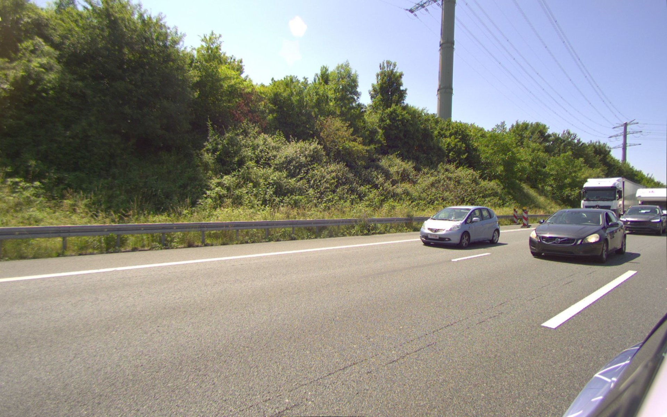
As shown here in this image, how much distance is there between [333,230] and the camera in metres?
16.8

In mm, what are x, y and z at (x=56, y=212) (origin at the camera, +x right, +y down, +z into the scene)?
(-9544, 265, 12092)

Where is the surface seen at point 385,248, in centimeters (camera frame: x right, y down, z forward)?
(190, 142, 1160)

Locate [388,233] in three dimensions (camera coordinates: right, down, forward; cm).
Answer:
(308, 143, 1791)

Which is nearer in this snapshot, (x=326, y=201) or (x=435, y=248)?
(x=435, y=248)

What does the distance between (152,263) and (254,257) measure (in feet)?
8.18

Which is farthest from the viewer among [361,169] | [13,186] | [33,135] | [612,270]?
[361,169]

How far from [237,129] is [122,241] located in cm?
1320

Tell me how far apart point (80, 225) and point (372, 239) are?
411 inches

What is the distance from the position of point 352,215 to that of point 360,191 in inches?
173

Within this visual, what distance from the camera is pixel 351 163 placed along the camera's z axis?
2558 cm

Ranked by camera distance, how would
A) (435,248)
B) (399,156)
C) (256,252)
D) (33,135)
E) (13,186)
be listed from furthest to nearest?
(399,156), (33,135), (13,186), (435,248), (256,252)

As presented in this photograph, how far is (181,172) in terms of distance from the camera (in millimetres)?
17825

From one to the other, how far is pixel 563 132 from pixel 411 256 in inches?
3288

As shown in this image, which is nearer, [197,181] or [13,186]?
[13,186]

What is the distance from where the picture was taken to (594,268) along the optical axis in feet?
27.5

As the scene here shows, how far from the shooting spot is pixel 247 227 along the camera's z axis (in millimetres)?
13525

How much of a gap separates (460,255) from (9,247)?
12365 millimetres

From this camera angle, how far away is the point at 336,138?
27.6 metres

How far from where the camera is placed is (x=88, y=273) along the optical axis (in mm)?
7071

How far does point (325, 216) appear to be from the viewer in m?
17.0

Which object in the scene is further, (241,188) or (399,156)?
(399,156)

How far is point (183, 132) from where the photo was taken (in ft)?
72.0
